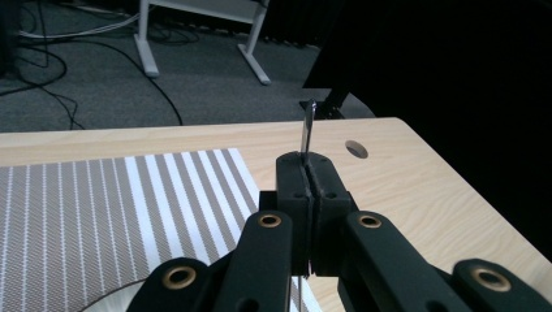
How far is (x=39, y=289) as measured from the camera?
22.5 centimetres

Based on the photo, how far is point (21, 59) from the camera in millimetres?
1298

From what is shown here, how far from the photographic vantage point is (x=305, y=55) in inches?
102.92

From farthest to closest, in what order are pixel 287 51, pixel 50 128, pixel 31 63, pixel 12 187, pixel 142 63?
pixel 287 51 > pixel 142 63 > pixel 31 63 > pixel 50 128 > pixel 12 187

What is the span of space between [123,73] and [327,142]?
1.394 m

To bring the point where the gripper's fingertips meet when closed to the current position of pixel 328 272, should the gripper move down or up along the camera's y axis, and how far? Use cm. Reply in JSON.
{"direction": "down", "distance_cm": 2.7}

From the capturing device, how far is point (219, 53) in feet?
6.651

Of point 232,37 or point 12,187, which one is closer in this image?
point 12,187

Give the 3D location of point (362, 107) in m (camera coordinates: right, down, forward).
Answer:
(0.656, -0.373, 2.142)

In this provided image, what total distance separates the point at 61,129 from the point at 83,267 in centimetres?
112.8

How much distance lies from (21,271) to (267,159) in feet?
0.965

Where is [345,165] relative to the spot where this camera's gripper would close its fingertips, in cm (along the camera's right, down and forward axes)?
(11.1, 0.9, 37.9)

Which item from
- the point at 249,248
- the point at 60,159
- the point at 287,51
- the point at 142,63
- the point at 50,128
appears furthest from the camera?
the point at 287,51

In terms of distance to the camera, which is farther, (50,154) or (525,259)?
(525,259)

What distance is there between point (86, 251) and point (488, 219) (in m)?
0.651

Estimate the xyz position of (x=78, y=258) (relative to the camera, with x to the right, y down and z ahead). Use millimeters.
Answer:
(-176, 91, 249)

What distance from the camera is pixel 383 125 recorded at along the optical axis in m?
0.656

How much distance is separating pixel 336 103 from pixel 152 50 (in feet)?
3.970

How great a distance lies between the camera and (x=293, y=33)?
2.584m

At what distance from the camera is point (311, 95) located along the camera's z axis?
2.103 m

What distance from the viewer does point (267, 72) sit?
6.924 feet

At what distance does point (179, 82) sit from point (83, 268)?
1520mm

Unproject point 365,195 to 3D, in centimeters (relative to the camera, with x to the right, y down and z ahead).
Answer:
(14.4, 6.4, 45.6)

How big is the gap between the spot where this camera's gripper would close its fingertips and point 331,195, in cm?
3.3

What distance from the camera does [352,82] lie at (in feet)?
5.733

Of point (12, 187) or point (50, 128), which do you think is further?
point (50, 128)

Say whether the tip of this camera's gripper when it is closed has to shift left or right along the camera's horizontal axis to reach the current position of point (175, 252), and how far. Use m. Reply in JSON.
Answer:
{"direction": "left", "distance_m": 0.111}
